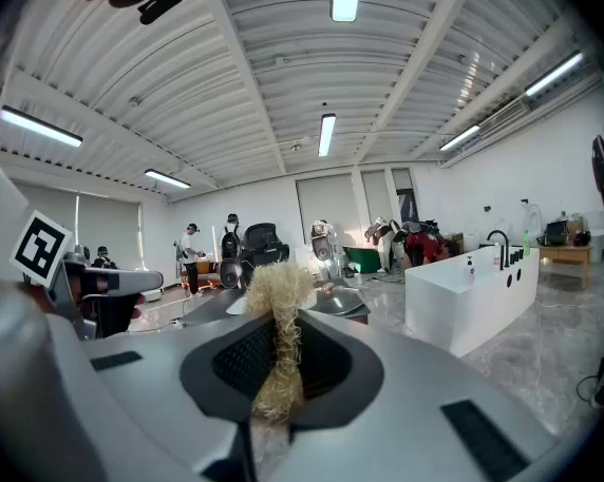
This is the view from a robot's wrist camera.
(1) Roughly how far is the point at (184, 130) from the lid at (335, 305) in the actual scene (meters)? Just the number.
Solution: 3.01
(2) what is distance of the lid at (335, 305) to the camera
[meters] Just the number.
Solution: 0.59
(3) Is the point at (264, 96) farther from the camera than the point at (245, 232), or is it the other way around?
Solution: point at (264, 96)
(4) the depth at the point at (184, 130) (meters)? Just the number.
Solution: 1.78
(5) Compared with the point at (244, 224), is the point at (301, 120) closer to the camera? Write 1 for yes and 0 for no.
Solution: 1
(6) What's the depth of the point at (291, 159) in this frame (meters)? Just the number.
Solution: 3.67
